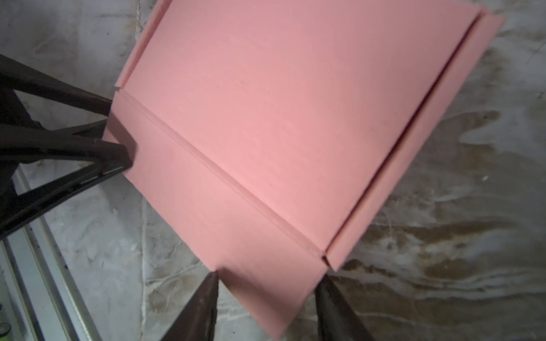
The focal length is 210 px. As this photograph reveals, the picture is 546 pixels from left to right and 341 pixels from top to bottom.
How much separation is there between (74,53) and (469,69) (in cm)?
31.7

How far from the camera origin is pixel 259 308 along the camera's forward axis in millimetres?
87

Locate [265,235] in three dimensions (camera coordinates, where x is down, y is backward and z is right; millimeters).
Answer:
(25, -85, -3)

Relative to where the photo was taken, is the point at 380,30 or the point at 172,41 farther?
the point at 172,41

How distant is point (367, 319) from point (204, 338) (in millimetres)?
79

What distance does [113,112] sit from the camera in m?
0.124

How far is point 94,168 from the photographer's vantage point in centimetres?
10.9

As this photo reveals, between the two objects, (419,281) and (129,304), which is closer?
(419,281)

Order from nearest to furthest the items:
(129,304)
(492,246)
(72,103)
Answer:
(492,246), (72,103), (129,304)

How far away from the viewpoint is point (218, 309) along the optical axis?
0.127 m

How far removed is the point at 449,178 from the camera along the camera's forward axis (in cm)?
10.6

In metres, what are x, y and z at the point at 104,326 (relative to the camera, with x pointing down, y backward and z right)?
(0.105, -0.146, -0.122)

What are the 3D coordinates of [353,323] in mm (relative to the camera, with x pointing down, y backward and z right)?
(45, -67, 25)

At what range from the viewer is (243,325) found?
0.121 meters

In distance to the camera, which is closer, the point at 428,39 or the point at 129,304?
the point at 428,39

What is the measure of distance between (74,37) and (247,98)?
0.254 meters

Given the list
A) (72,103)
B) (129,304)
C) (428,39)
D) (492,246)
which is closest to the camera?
(428,39)

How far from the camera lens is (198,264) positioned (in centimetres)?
13.4

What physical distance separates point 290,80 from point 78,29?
27.0 cm

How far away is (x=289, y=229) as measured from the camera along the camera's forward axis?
82 millimetres

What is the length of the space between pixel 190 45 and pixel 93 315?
0.628ft

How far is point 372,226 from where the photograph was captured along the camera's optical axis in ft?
0.365
